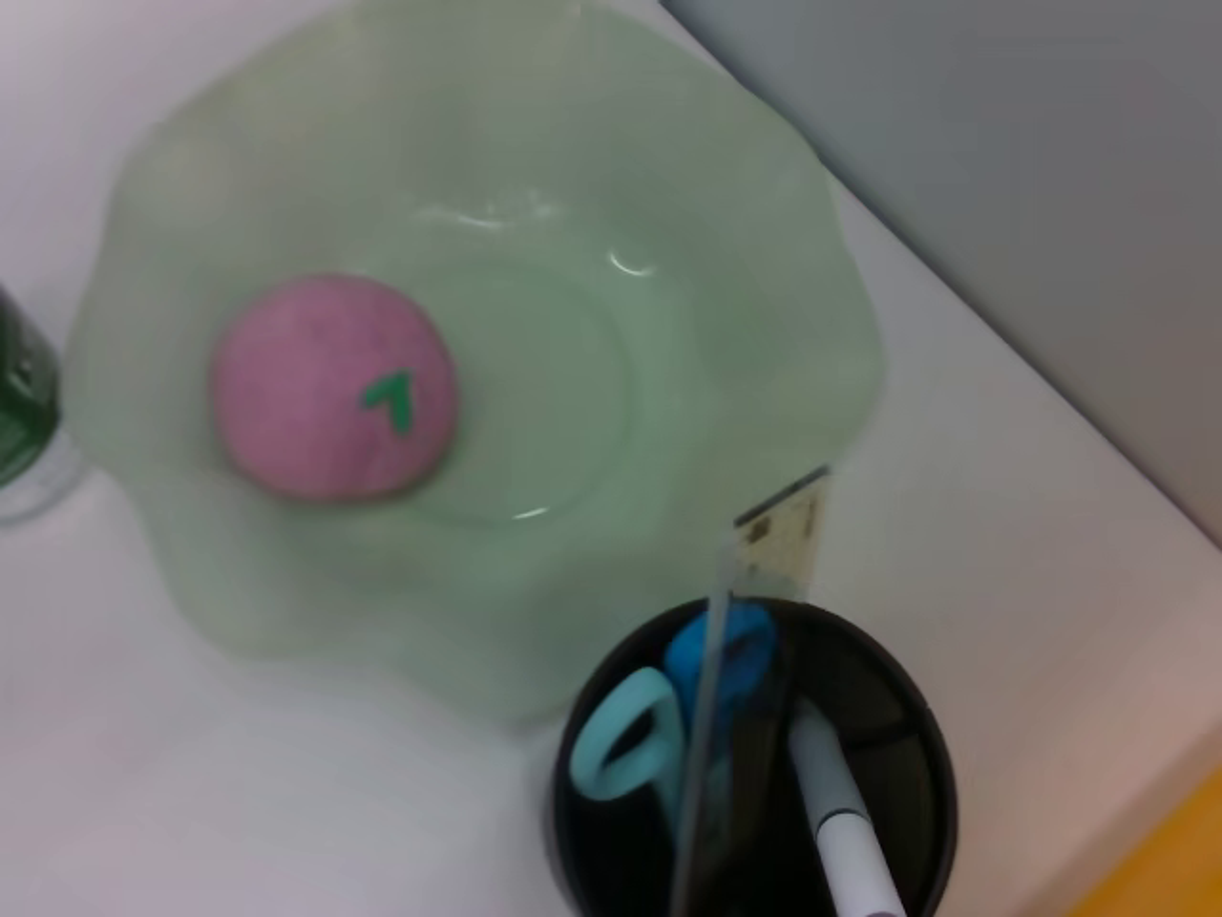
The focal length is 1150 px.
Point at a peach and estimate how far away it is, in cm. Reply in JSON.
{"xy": [335, 386], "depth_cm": 30.5}
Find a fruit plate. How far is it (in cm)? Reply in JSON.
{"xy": [631, 172], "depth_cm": 36.9}
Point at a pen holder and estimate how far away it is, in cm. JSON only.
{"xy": [898, 726], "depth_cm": 24.6}
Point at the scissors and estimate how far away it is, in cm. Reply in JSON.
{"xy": [669, 698], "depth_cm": 23.5}
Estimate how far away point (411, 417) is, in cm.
31.5
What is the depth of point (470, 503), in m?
0.354
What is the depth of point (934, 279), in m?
0.397
